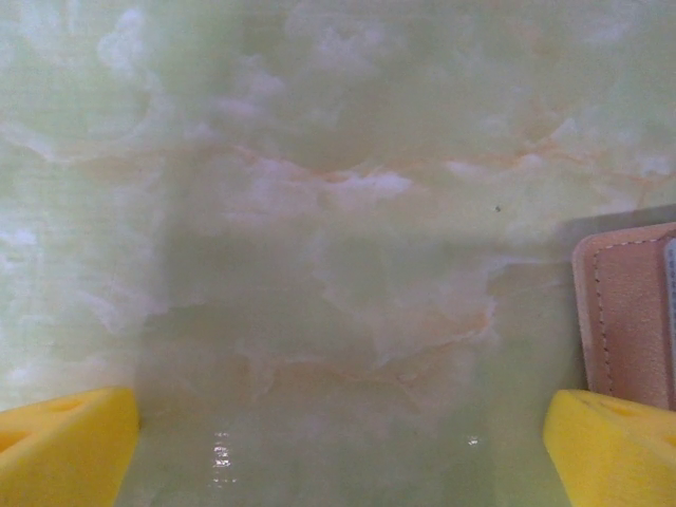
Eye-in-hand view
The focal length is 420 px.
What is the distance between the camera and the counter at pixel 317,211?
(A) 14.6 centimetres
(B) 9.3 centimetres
B
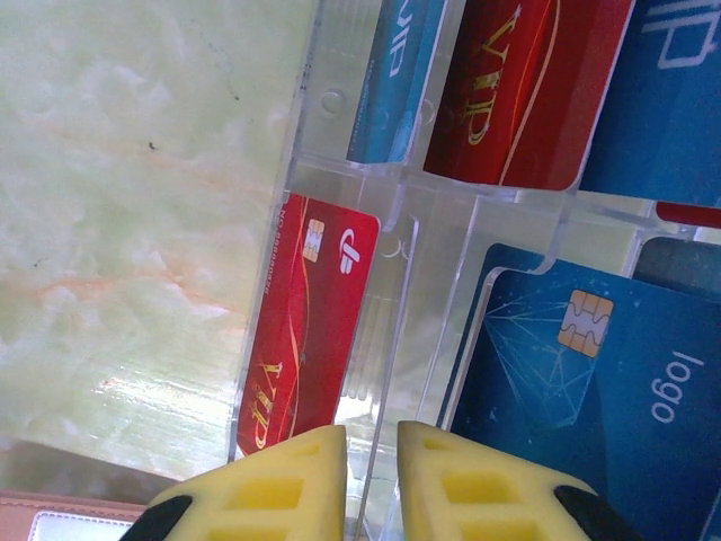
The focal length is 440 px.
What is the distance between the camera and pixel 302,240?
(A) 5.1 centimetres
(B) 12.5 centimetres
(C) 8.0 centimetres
B
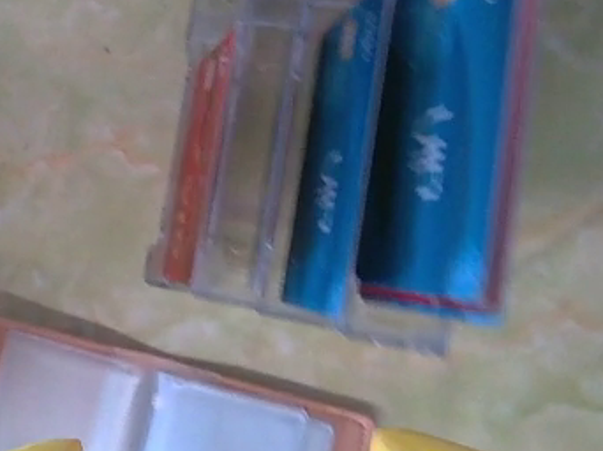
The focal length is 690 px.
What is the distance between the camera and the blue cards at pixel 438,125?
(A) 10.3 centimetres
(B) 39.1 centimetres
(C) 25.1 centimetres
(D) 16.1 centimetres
D
